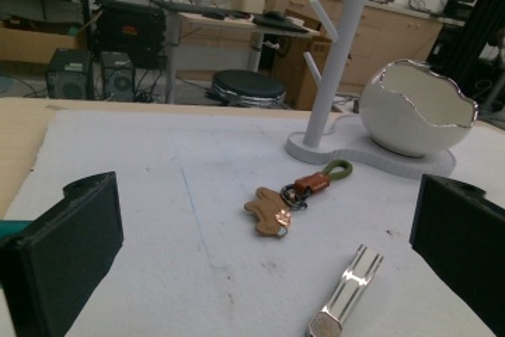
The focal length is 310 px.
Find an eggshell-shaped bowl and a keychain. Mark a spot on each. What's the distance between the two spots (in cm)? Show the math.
Eggshell-shaped bowl: pixel (418, 114), depth ≈ 34.3 cm
Keychain: pixel (274, 207), depth ≈ 26.5 cm
Gap in the image plane ≈ 19.8 cm
Depth gap = 34.3 − 26.5 = 7.8 cm
Total distance = √(gap in the image plane² + depth gap²) = √(19.8² + 7.8²) = 21.3 cm
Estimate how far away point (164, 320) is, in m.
0.17
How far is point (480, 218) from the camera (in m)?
0.07
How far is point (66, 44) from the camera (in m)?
2.07
